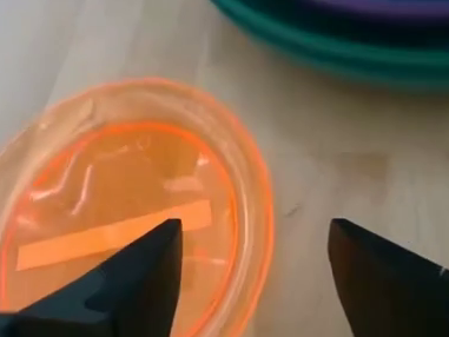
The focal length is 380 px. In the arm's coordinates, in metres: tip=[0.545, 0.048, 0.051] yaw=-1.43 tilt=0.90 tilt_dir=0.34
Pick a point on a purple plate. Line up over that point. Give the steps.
Purple plate: pixel (398, 8)
Where the gripper would land: (277, 280)
Offset right in the image ≈ 0.055 m
Offset up in the image ≈ 0.079 m
Image right, in the arm's axes = (cos(yaw), sin(yaw)) = (cos(-1.43), sin(-1.43)) = (0.140, -0.990)
Image up, in the arm's axes = (-sin(yaw), cos(yaw)) = (0.990, 0.140)
Move = offset right × image right + offset up × image up = 0.055 × (0.140, -0.990) + 0.079 × (0.990, 0.140) = (0.086, -0.043) m
Target = tip + move = (0.545, 0.048) + (0.086, -0.043) = (0.631, 0.005) m
Length of the move = √(0.086² + (-0.043)²) = 0.096 m
Already lined up (within 0.02 m)? 0.096 ≥ 0.02, so no
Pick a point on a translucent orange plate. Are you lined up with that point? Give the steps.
Translucent orange plate: pixel (137, 156)
Where the gripper would land: (277, 280)
Offset right in the image ≈ -0.064 m
Offset up in the image ≈ 0.065 m
Image right, in the arm's axes = (cos(yaw), sin(yaw)) = (cos(-1.43), sin(-1.43)) = (0.140, -0.990)
Image up, in the arm's axes = (-sin(yaw), cos(yaw)) = (0.990, 0.140)
Move = offset right × image right + offset up × image up = -0.064 × (0.140, -0.990) + 0.065 × (0.990, 0.140) = (0.055, 0.072) m
Target = tip + move = (0.545, 0.048) + (0.055, 0.072) = (0.600, 0.120) m
Length of the move = √(0.055² + 0.072²) = 0.091 m
Lined up (within 0.02 m)? 0.091 ≥ 0.02, so no
